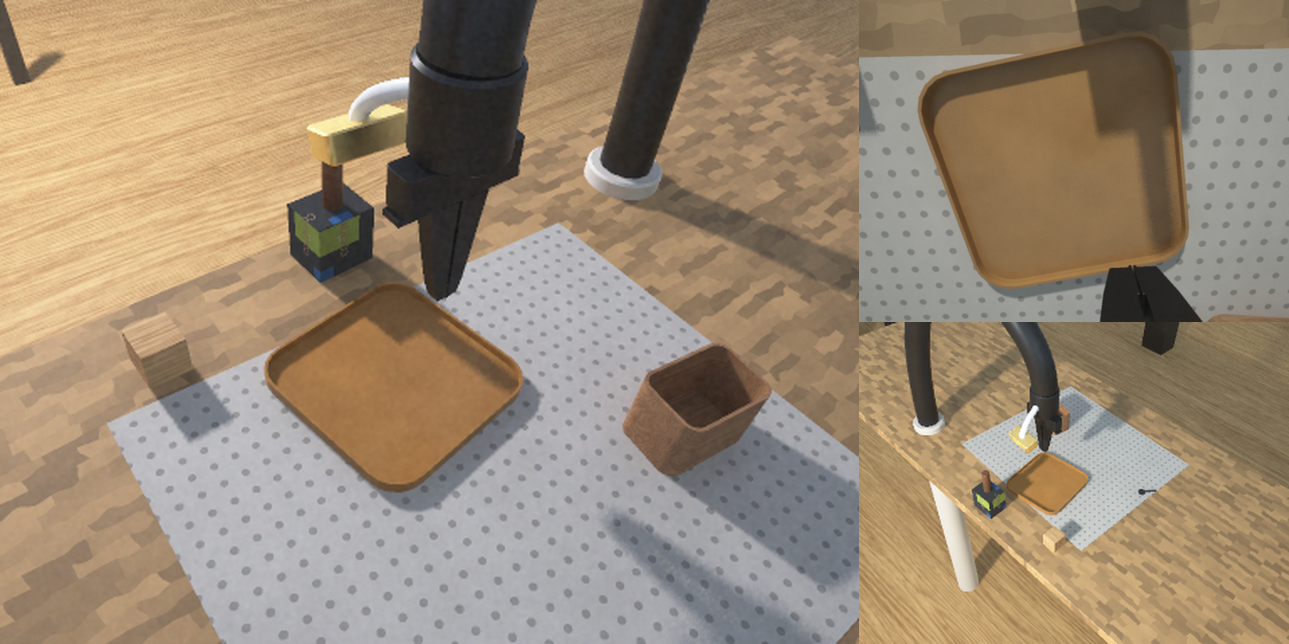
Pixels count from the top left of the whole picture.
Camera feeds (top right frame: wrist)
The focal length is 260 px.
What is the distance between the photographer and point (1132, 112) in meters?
0.182

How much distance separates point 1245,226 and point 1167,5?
0.595 feet

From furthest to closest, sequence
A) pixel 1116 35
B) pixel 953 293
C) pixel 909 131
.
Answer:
pixel 953 293
pixel 909 131
pixel 1116 35

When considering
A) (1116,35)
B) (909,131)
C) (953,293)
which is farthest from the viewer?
(953,293)

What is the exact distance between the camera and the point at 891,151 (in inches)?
7.49

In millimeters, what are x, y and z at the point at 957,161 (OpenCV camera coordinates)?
(-86, 1, 190)

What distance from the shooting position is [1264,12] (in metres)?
0.168

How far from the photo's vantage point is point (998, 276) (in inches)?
8.65

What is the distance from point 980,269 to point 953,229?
0.040 m

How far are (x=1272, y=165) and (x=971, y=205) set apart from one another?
233mm

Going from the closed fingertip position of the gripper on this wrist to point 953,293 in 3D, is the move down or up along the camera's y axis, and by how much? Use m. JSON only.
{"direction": "down", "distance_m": 0.069}

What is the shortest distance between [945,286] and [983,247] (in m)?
0.057

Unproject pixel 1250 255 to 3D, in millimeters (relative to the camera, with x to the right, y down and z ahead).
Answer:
(151, 81, 222)

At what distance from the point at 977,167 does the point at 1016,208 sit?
43mm

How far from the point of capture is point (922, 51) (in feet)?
0.561

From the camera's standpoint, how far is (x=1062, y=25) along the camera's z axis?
16.8 centimetres

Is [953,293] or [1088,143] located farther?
[953,293]

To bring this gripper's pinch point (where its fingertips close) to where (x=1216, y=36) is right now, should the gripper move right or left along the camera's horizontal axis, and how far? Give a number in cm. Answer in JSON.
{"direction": "right", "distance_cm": 7.0}

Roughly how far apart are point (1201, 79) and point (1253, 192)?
0.101 m

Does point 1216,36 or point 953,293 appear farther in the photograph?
point 953,293

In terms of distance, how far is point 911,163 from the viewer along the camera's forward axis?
7.61 inches

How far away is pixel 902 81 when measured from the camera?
0.176 meters

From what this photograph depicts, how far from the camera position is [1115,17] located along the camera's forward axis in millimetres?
167

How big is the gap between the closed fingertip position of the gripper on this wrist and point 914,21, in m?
0.196

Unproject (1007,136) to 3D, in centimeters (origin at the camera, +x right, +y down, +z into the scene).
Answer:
(-4.8, -1.8, 18.5)

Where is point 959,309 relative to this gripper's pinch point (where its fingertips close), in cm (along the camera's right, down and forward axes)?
(-12.8, 8.5, 12.5)
